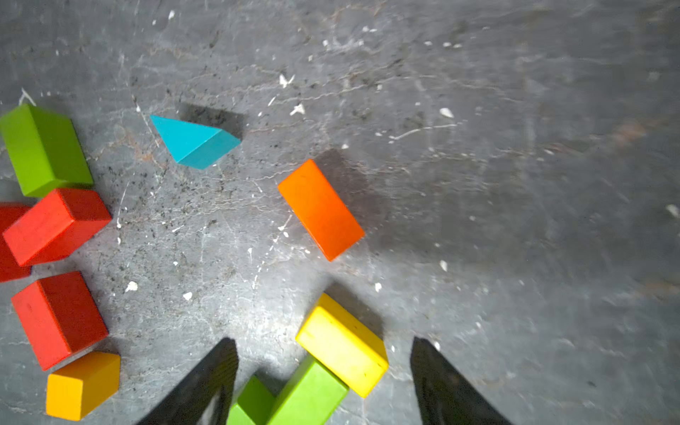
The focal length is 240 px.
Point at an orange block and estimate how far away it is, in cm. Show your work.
Position in the image: (317, 205)
Endpoints: (293, 172), (347, 248)
Size in the image = √((347 - 293)² + (248 - 172)²) = 93 px
Physical size ≈ 5.9 cm
Distance = focal length · physical size / size in the image = 240 · 5.9 / 93 = 15.2 cm
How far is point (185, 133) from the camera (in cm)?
16.5
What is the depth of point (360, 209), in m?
0.183
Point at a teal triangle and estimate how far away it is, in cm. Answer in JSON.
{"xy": [182, 135], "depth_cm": 16.6}
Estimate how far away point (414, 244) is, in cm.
17.9
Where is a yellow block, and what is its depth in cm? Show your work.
Position in the image: (334, 335)
Endpoints: (308, 316), (381, 376)
Size in the image = √((381 - 308)² + (376 - 316)²) = 94 px
Physical size ≈ 5.9 cm
Distance = focal length · physical size / size in the image = 240 · 5.9 / 94 = 15.1 cm
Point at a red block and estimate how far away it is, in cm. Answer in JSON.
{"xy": [69, 216], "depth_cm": 17.6}
